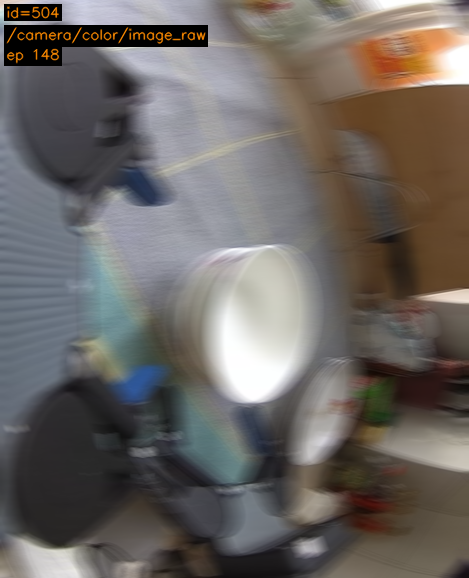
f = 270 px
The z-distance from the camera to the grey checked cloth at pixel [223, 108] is 25 cm.
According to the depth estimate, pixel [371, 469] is 42 cm from the camera.
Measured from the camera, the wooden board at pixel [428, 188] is 30 cm away.
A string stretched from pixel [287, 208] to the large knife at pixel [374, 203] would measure 15 cm.
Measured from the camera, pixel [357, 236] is 48 cm away.
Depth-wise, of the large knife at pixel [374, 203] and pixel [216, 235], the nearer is pixel [216, 235].
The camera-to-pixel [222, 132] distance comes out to 25 cm.
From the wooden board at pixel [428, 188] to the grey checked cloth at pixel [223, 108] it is 32 cm.
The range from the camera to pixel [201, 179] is 24 cm.
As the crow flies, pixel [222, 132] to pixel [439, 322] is 57 cm.
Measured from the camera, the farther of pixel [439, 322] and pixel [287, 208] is pixel [439, 322].
